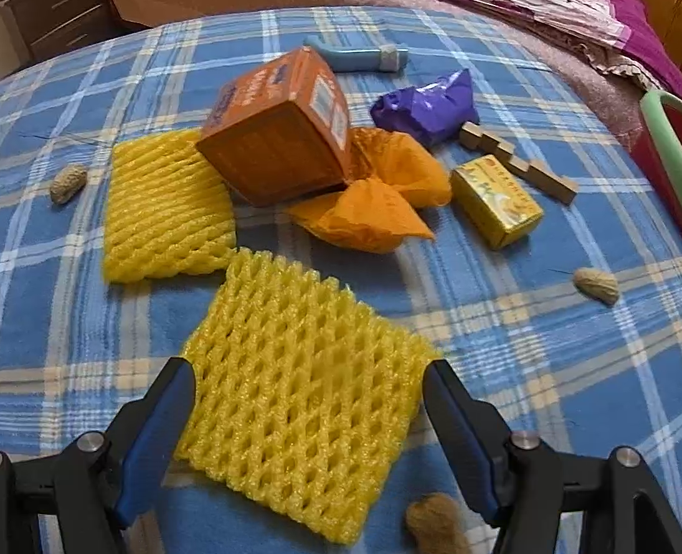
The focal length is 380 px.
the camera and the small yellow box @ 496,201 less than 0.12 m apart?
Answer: nope
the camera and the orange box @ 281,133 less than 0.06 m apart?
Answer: nope
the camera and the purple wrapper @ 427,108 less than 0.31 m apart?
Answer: yep
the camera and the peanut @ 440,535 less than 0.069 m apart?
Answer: nope
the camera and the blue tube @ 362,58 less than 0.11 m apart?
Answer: nope
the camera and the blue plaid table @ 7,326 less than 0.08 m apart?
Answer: nope
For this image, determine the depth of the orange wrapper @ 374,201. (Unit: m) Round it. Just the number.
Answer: 0.14
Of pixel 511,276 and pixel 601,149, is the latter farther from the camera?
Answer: yep
